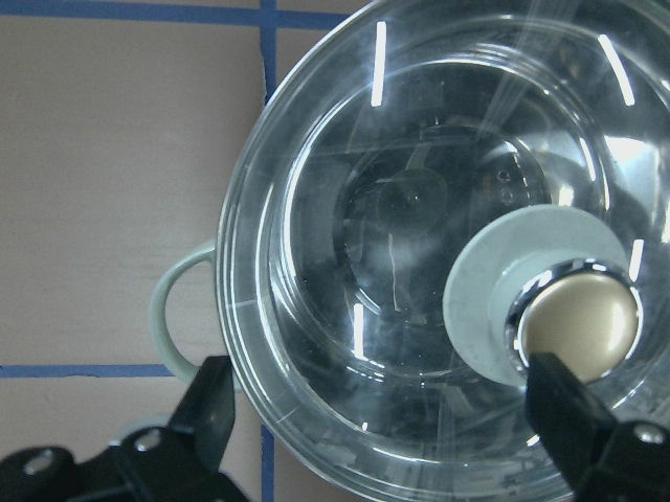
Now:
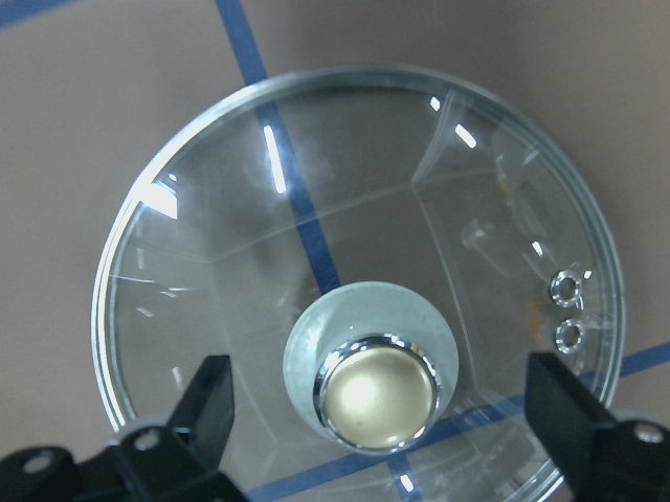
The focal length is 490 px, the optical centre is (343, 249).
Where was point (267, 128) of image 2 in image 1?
out of view
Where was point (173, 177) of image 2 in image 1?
out of view
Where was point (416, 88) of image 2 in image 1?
out of view
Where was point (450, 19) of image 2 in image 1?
[17, 114]
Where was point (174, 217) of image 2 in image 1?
out of view
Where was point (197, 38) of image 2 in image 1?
out of view
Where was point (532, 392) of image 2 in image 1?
on the gripper
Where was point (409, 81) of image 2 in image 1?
out of view
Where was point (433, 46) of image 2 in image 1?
[1, 128]
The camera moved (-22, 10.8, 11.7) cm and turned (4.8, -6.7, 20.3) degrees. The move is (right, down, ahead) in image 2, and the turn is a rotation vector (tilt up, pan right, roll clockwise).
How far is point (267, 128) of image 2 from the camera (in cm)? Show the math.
Match in image 1: out of view, so can't triangulate
Depth: about 21.0 cm
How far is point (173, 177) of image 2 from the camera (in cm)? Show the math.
Match in image 1: out of view, so can't triangulate
Depth: about 21.2 cm
